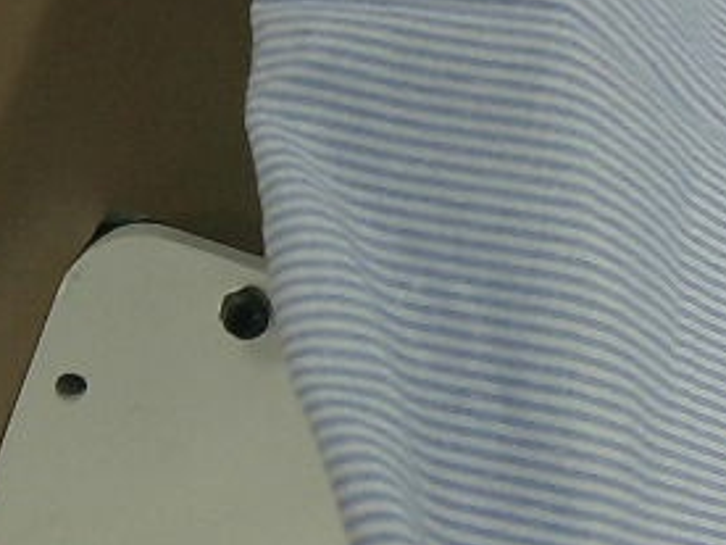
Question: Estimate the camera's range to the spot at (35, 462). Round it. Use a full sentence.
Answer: From where the picture was taken, the spot at (35, 462) is about 29 centimetres away.

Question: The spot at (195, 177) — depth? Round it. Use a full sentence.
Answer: The spot at (195, 177) has a depth from the camera of 28 centimetres.

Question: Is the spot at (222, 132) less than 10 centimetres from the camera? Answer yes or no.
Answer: No

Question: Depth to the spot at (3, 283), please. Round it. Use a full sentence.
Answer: The spot at (3, 283) appears at a camera distance of 28 centimetres.

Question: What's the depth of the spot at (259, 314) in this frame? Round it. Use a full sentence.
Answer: The camera's distance to the spot at (259, 314) comes out to 28 centimetres.

